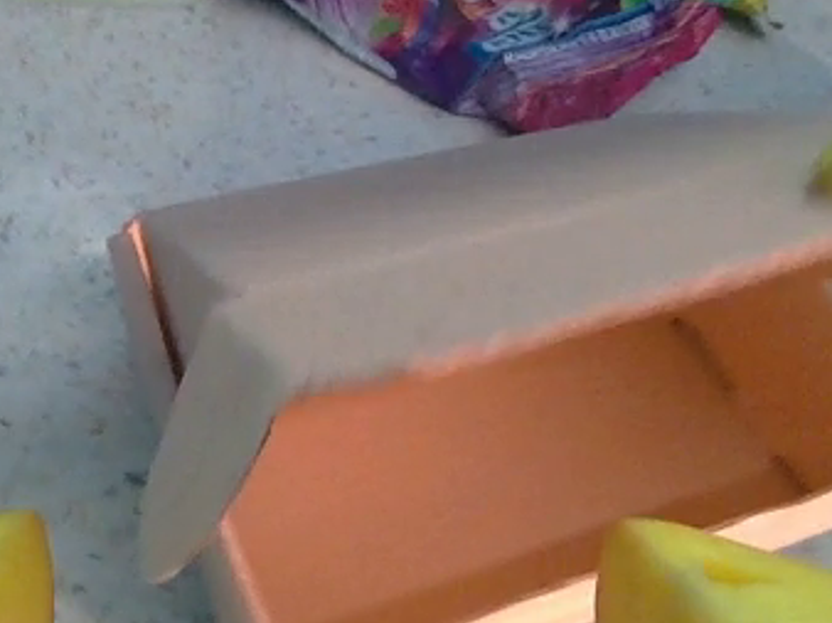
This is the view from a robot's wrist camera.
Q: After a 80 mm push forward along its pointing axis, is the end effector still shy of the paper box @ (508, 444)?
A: yes
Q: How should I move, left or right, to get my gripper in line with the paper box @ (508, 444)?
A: right
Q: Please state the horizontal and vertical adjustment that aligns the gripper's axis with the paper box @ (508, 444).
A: 46 mm to the right; 87 mm down
